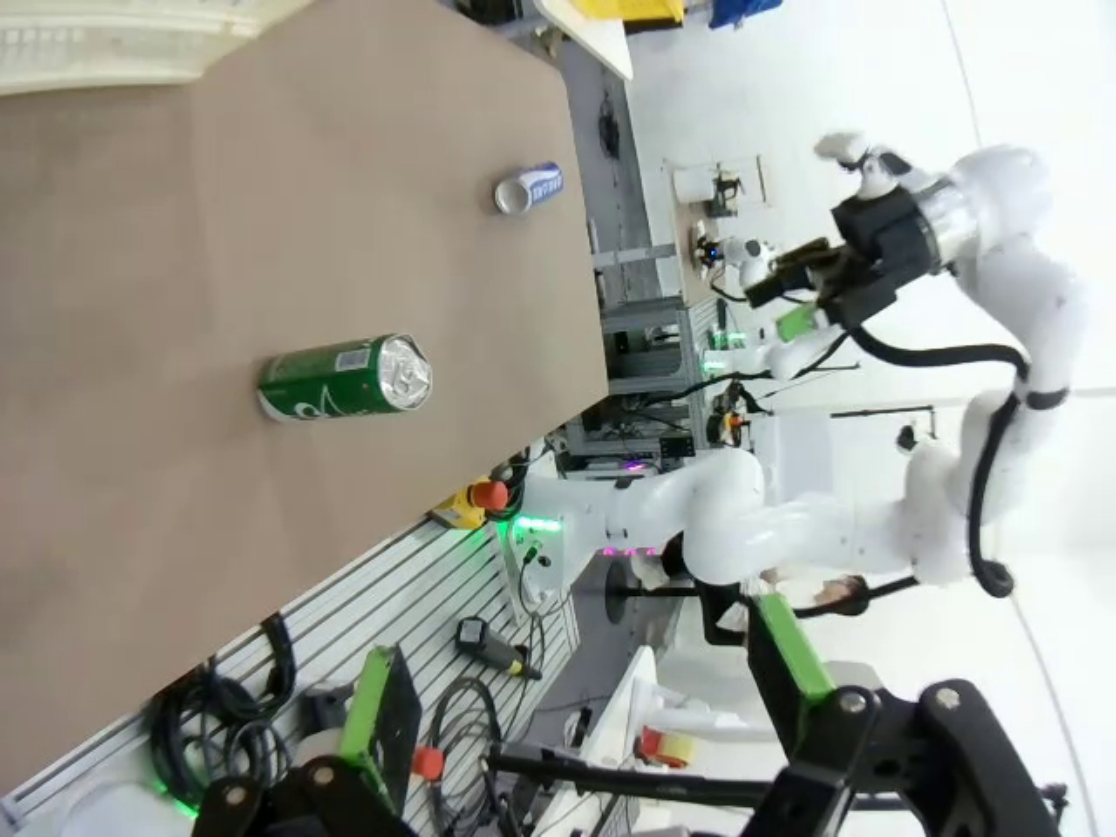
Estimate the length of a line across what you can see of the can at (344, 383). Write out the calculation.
Physical size ≈ 4.6 cm
Endpoints: (341, 344), (347, 414)
Size in the image = √((347 − 341)² + (414 − 344)²) = 70 px
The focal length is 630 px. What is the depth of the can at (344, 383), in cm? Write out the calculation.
Distance from the camera = focal length × physical size ÷ size in the image = 630 × 4.6 ÷ 70 = 41.4 cm
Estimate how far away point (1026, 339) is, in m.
0.469
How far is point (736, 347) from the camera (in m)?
2.912
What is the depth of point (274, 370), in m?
0.427
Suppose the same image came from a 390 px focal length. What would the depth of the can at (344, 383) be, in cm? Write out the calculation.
Distance from the camera = focal length × physical size ÷ size in the image = 390 × 4.6 ÷ 70 = 25.6 cm
